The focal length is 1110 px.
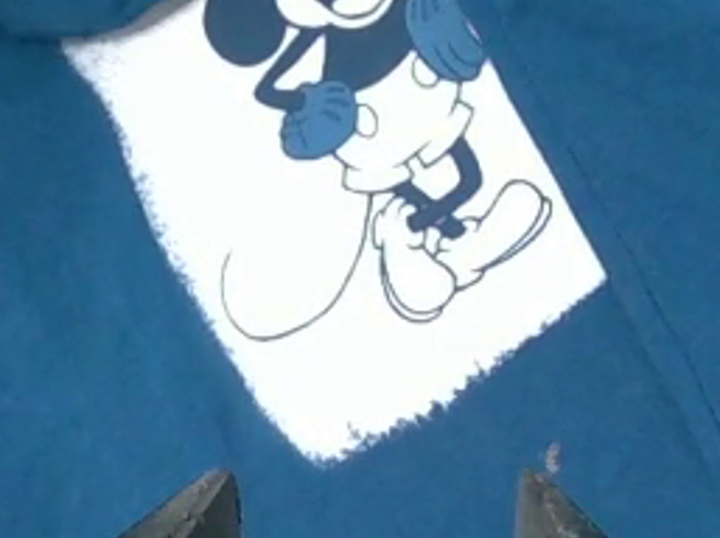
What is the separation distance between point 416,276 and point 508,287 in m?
0.03

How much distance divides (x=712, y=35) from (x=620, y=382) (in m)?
0.09

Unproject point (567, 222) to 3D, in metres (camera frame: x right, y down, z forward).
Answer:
(0.052, -0.011, 0.273)

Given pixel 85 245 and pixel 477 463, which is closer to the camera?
pixel 477 463

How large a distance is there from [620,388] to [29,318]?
7.16 inches

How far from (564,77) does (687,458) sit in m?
0.10

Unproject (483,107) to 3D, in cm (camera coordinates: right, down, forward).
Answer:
(3.2, -4.1, 28.6)

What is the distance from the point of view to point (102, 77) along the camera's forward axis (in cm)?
33.8

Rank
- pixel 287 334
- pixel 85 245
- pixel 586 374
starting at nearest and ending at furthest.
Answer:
1. pixel 586 374
2. pixel 287 334
3. pixel 85 245

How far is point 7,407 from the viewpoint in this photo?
342 millimetres

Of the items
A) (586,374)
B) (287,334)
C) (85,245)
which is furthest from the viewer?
(85,245)

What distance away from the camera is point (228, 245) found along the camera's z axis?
316mm

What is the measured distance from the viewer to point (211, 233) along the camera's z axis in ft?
1.05

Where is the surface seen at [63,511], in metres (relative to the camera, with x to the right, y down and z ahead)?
(-0.091, 0.074, 0.335)

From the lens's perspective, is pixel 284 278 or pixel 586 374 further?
pixel 284 278

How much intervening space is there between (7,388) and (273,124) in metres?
0.12

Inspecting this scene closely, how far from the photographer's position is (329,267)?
30.2cm

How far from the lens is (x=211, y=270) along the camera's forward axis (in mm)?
318

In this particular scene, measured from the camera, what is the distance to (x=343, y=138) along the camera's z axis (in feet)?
0.99

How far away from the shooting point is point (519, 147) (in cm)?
28.1

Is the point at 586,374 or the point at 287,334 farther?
the point at 287,334

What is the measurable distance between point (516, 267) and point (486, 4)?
0.222 feet

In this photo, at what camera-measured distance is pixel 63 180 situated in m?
0.34
